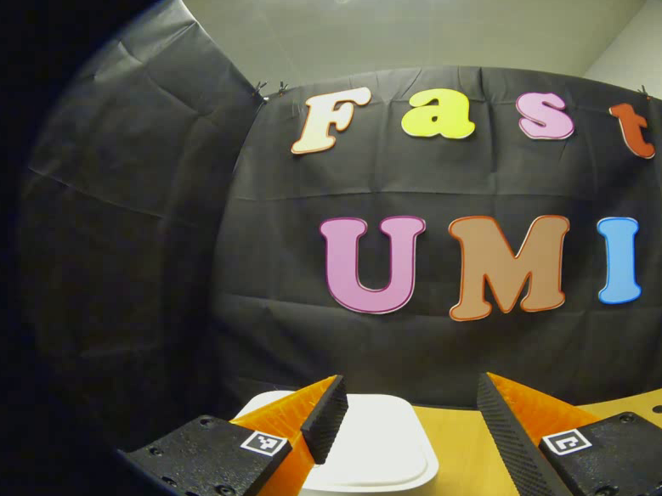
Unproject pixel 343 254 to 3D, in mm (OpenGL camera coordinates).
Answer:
(35, -20, -760)

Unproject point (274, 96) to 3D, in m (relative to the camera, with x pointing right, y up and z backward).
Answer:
(-0.307, 0.730, -0.993)

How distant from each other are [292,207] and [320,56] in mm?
1728

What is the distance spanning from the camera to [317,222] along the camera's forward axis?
0.81 metres

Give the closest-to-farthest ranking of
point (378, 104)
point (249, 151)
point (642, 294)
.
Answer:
point (642, 294) → point (378, 104) → point (249, 151)

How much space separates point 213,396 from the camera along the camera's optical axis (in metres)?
0.79

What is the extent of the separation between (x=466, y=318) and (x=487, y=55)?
6.932 ft

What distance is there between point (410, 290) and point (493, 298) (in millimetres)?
221

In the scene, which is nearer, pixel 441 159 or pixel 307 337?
pixel 441 159

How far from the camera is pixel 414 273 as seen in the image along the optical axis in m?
0.67

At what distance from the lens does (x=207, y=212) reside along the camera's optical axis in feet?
2.76

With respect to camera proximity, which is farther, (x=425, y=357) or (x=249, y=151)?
(x=249, y=151)

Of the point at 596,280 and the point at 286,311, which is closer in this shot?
the point at 596,280

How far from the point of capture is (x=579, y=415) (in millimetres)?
53

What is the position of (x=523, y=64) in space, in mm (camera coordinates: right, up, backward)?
(1271, 1653, -1183)

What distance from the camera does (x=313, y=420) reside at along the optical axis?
3.86 inches

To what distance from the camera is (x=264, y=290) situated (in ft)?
2.82

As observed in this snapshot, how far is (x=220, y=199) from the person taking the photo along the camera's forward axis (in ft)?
2.94

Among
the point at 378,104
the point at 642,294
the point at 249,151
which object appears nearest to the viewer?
the point at 642,294

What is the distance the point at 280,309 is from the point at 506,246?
2.279 feet

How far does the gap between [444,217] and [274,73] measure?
2.17m

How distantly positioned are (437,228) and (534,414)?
627 millimetres

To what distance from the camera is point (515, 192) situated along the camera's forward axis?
0.57 m
